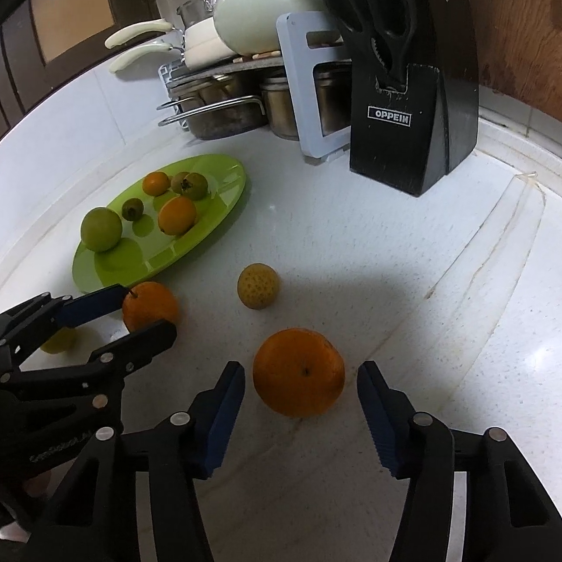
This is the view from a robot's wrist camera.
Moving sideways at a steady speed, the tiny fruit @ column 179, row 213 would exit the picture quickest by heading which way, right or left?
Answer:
left
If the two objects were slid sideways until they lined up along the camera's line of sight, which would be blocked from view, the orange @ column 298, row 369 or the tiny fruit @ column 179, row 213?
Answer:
the tiny fruit
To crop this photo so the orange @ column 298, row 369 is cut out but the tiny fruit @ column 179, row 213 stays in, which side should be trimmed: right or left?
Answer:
right
